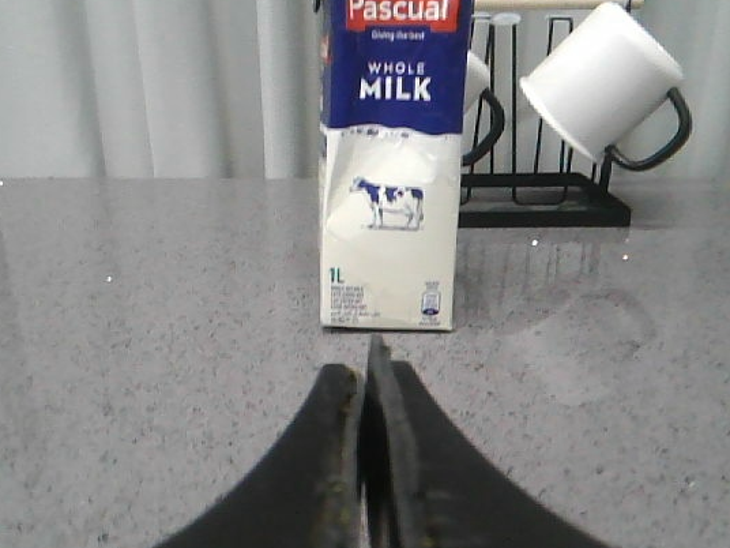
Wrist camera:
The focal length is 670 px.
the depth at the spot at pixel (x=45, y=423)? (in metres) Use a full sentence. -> The spot at pixel (x=45, y=423) sits 0.300 m from the camera.
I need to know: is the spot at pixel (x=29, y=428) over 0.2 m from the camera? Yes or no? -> Yes.
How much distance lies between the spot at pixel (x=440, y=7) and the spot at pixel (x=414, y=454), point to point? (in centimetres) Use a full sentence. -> The 3D distance between the spot at pixel (x=440, y=7) and the spot at pixel (x=414, y=454) comes to 27.3 cm.
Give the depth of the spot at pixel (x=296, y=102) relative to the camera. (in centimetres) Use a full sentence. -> The z-distance from the camera to the spot at pixel (x=296, y=102) is 68.9 cm.
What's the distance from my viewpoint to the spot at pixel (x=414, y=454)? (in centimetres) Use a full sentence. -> The distance from the camera to the spot at pixel (x=414, y=454) is 8.4 cm.
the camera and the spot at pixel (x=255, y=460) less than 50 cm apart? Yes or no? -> Yes.
